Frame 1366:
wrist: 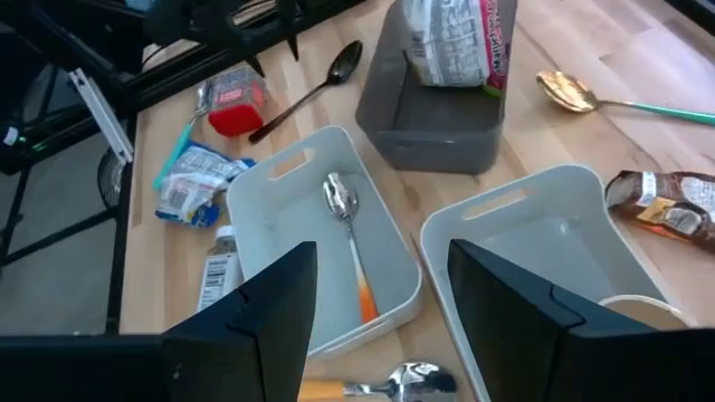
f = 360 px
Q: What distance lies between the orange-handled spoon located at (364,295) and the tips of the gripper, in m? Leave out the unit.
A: 0.254
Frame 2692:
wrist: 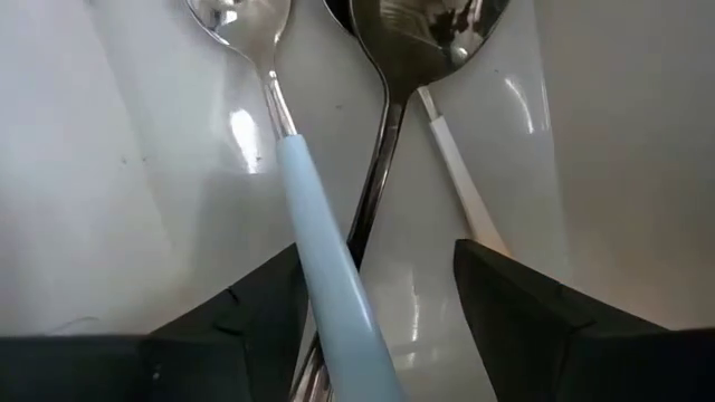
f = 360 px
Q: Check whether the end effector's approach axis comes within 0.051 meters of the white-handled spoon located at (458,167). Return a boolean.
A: True
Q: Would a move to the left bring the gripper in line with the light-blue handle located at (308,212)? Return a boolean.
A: True
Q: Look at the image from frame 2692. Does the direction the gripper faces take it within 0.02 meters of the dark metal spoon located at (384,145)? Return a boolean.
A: False
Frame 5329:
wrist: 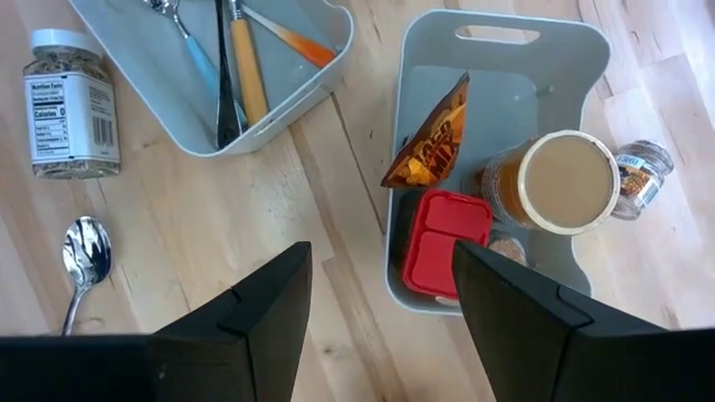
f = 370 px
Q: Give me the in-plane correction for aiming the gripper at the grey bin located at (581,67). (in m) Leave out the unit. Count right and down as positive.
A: 0.150, -0.053
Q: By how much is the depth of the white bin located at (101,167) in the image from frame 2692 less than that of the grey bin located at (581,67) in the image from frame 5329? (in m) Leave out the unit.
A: 0.157
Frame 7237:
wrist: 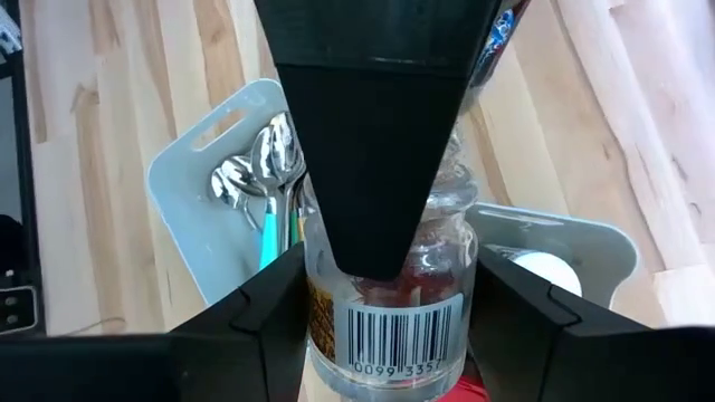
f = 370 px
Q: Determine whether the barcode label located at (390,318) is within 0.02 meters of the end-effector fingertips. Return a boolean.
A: False
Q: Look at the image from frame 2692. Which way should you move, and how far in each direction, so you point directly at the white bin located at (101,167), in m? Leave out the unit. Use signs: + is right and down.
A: -0.080, -0.029
